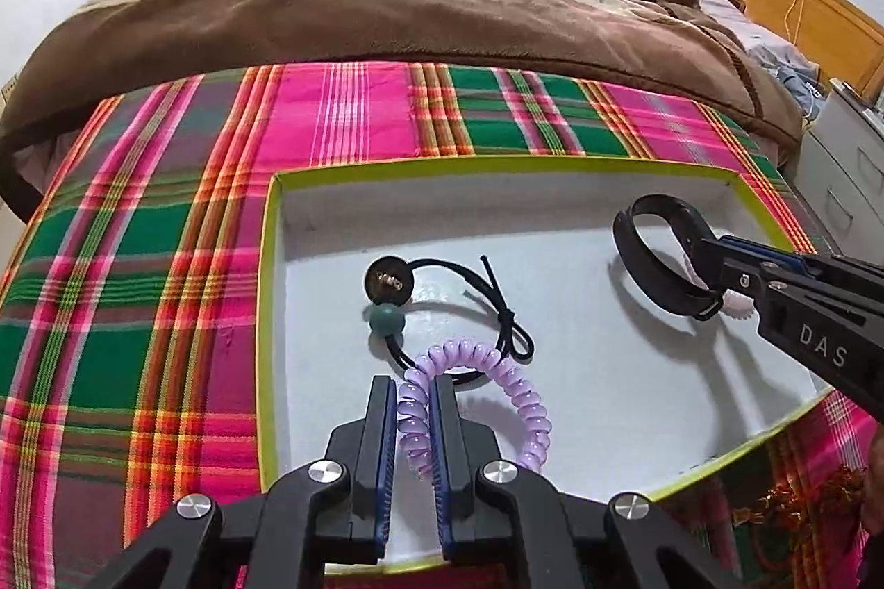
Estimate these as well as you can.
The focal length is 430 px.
**Which border of the image, right or left, is nearer to the tray at 653,398?**
right

**Which image half, right or left, should the arm drop a lid in so it is on the other side from the part of the tray at 653,398?**
left

